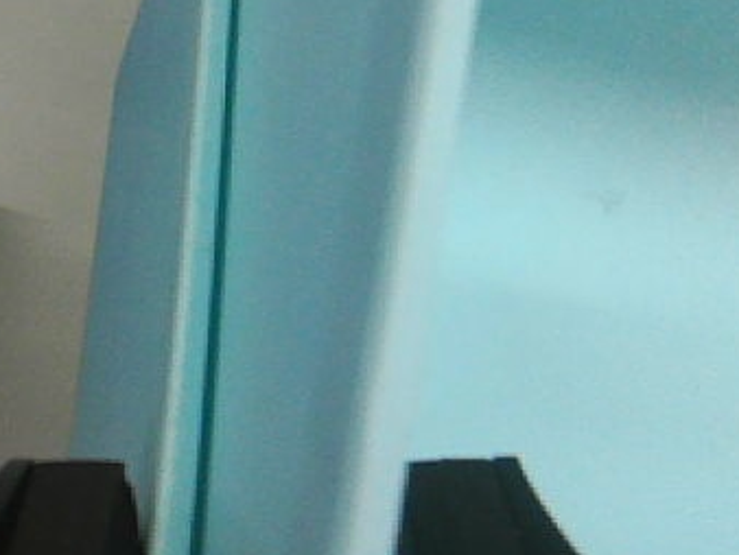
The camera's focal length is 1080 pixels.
depth at the point at (608,390) (mm) = 224
more remote of the point at (377,390) and the point at (497,258) = point at (497,258)
the pale light-blue bin at (674,173) observed depth (mm) = 232
the point at (733,7) distance from lens (mm) = 237
line length the pale light-blue bin at (674,173) to the point at (497,499) (mm) = 149
real distance the point at (241,542) to the point at (377,390) (mm) = 28
